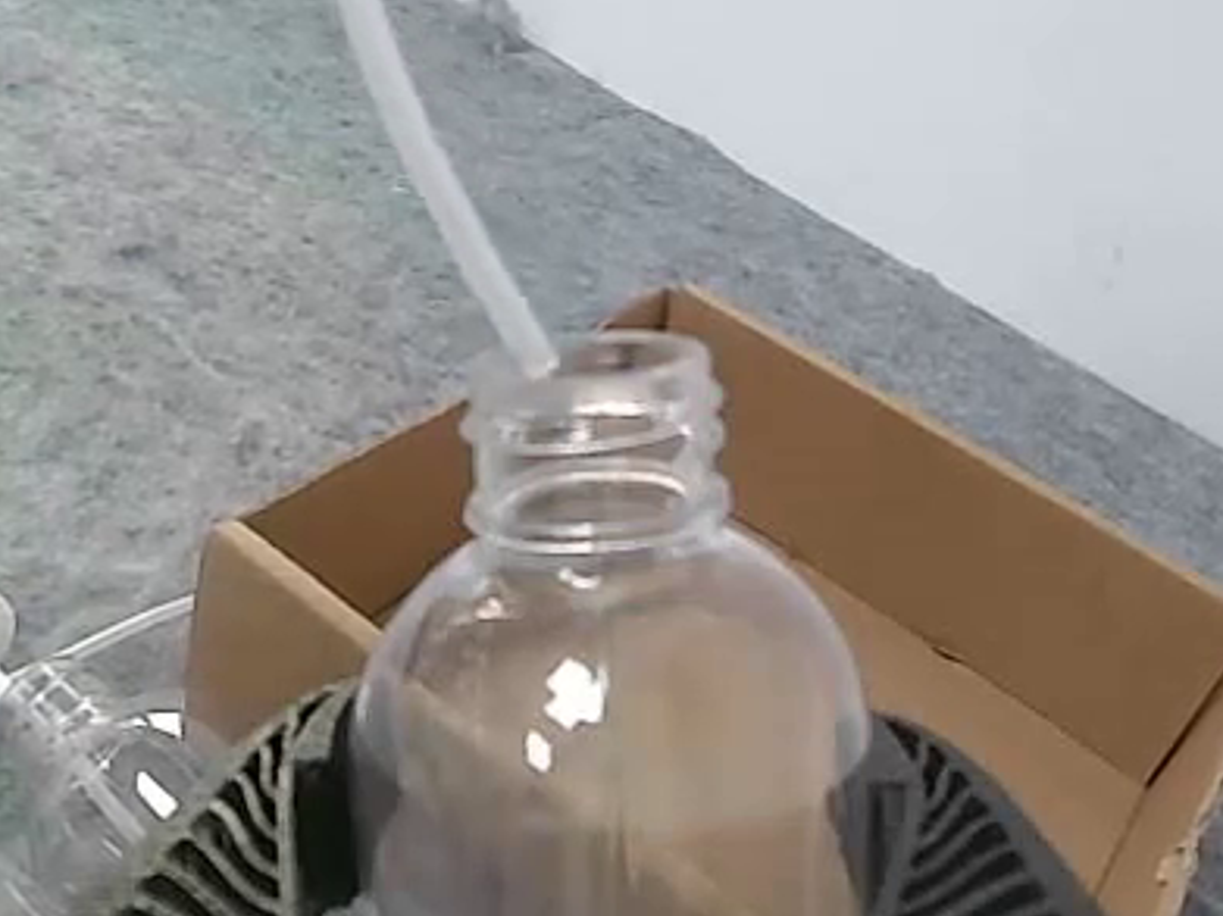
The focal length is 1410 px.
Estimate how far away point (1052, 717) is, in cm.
33.0
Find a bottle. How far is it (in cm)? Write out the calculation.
Location: (611, 720)
Endpoints: (355, 764), (858, 764)
Apparent size = 858 − 355 = 503 px
Actual size ≈ 4.1 cm
Depth = focal length × actual size / apparent size = 1410 × 4.1 / 503 = 11.5 cm
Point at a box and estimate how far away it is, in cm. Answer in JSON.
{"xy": [1008, 620], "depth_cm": 32.8}
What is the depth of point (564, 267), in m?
0.444
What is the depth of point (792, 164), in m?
0.533
